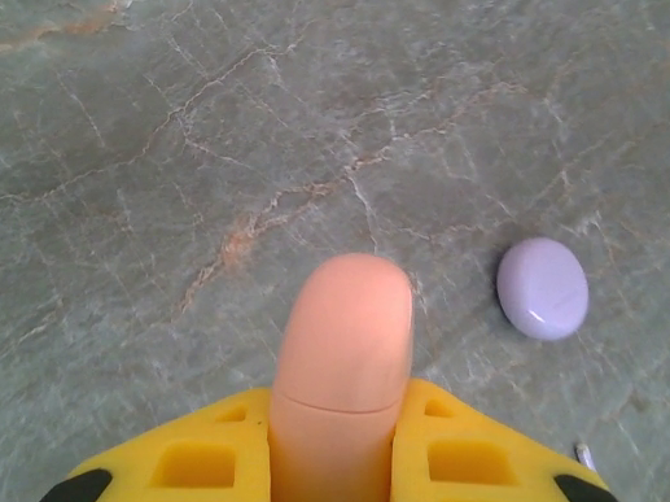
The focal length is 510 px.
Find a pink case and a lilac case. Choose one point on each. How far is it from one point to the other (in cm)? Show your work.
Pink case: at (342, 369), depth ≈ 7.3 cm
Lilac case: at (543, 288), depth ≈ 23.6 cm
Offset in the image plane ≈ 10.0 cm
Depth offset = 23.6 − 7.3 = 16.3 cm
Total distance = √(offset in the image plane² + depth offset²) = √(10.0² + 16.3²) = 19.1 cm
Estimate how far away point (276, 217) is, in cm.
20.7
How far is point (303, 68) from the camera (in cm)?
22.7
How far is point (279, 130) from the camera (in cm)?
21.5
